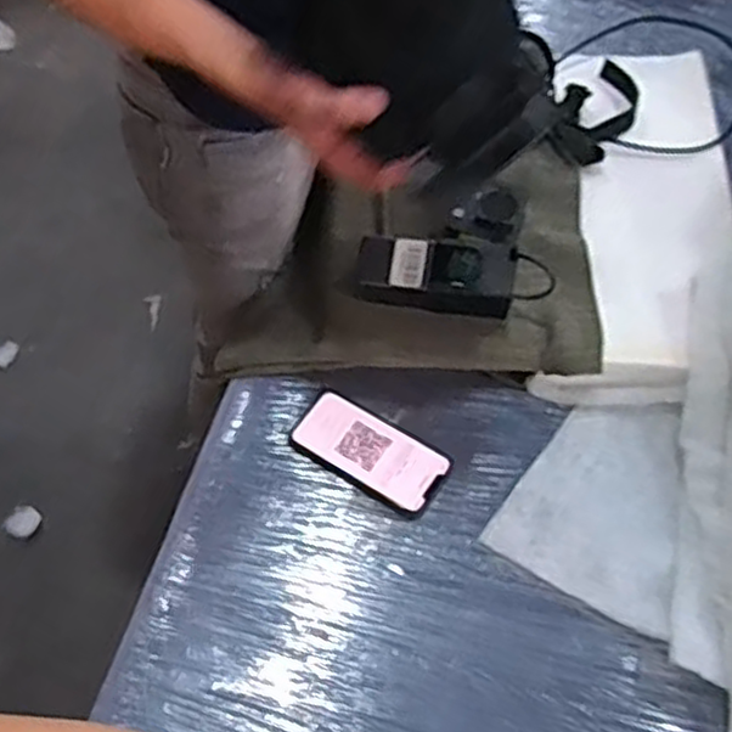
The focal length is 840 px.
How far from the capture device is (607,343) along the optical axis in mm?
902

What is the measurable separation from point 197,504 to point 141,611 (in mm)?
125

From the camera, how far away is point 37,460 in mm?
1611

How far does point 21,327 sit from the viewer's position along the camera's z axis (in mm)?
1708

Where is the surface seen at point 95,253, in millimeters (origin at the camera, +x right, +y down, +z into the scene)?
(-574, -230, 1767)

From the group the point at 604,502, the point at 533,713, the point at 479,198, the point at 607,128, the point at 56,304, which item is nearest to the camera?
the point at 533,713

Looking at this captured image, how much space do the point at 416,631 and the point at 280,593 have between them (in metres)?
0.134

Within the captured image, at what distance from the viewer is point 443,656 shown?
76.9 centimetres

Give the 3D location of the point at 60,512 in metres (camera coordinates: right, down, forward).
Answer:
(-0.607, 0.291, 1.580)

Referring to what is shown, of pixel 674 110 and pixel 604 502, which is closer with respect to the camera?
pixel 604 502

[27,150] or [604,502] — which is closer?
[604,502]

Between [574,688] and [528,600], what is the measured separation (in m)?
0.089

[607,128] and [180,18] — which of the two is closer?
[180,18]

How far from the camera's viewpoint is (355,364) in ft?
3.007

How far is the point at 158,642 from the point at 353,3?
0.567 meters

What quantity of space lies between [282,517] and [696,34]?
85.0cm

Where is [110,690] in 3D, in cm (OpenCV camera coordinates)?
(-24.1, 30.6, 73.4)

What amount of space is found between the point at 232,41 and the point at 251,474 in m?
0.399

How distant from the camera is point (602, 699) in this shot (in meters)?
0.763

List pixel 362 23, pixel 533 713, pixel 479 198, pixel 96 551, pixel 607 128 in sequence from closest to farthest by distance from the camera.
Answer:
1. pixel 362 23
2. pixel 533 713
3. pixel 479 198
4. pixel 607 128
5. pixel 96 551

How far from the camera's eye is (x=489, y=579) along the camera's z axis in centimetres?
81.2

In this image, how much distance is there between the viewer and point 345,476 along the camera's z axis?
87.2 centimetres

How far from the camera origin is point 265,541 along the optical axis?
0.824 meters
